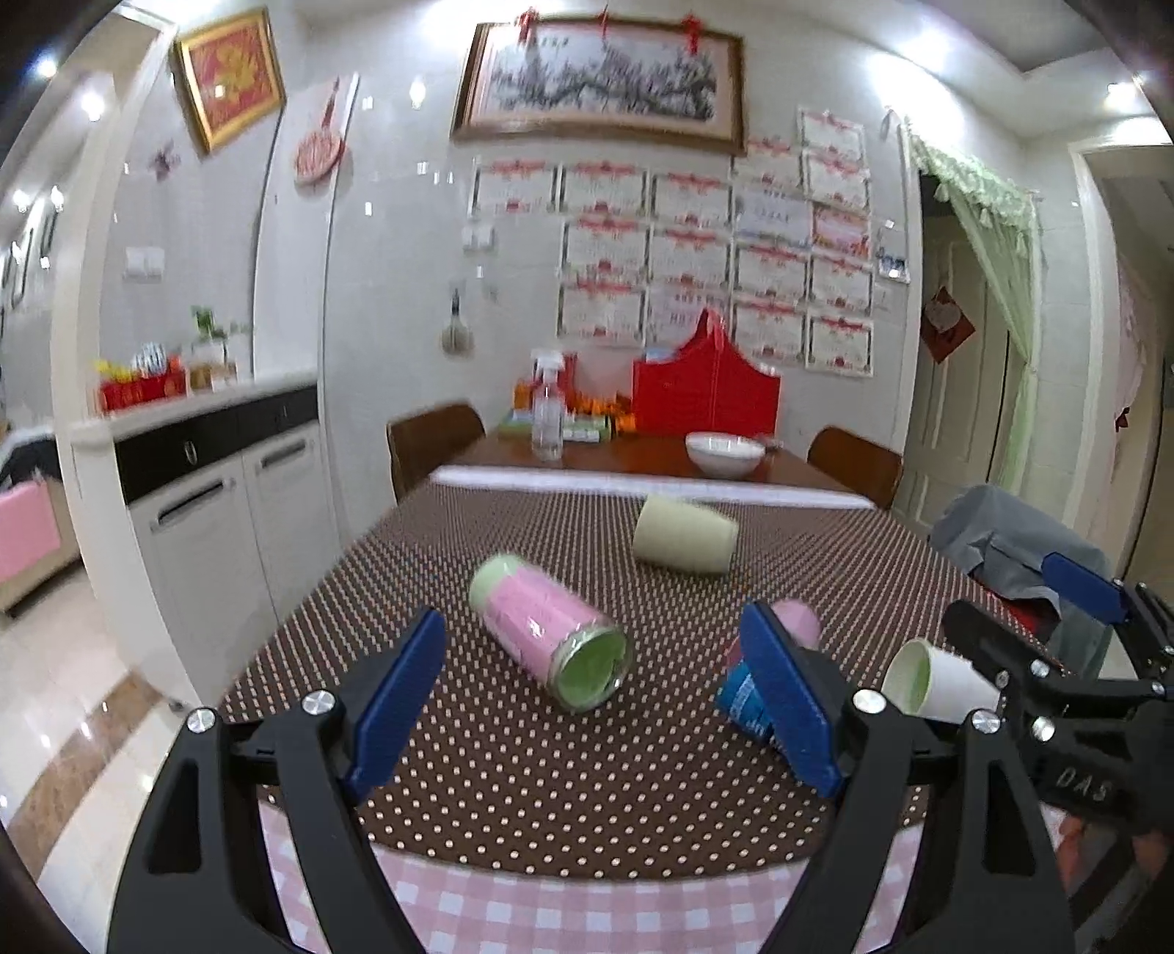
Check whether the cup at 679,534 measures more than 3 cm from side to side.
Yes.
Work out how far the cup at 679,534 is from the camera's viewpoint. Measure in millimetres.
472 mm.
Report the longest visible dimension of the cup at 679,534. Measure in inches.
4.2 in.
